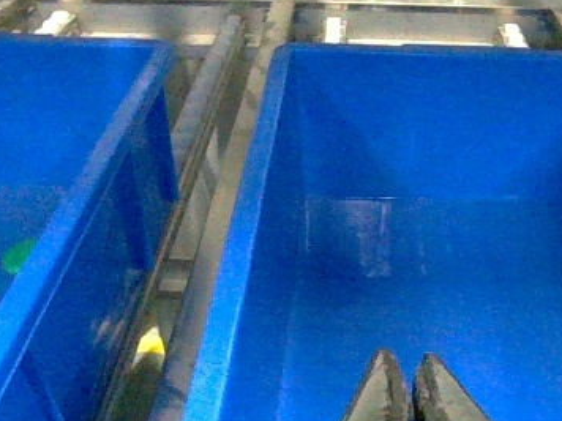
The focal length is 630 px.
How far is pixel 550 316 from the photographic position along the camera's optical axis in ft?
1.762

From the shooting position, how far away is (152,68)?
60.6cm

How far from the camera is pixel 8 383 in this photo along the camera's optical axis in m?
0.343

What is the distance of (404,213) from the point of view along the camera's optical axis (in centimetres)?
65.8

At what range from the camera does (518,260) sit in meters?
0.593

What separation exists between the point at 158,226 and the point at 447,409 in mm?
540

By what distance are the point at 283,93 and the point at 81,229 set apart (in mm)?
240

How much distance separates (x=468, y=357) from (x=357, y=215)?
206 mm

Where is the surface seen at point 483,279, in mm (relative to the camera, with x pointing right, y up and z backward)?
(190, -65, -574)

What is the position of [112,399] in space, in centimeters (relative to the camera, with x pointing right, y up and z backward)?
(-12.5, -14.2, -48.1)

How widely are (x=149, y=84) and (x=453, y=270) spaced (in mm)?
328

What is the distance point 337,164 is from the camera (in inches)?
26.43

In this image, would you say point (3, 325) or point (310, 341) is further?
point (310, 341)

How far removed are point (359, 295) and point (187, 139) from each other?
24.0 cm

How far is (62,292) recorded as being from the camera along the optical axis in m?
0.413

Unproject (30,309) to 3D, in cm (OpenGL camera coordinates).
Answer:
(-13.2, -5.3, -34.8)

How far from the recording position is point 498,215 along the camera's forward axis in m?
0.650

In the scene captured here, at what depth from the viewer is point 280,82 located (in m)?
0.584

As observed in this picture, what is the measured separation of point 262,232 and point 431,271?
210 mm
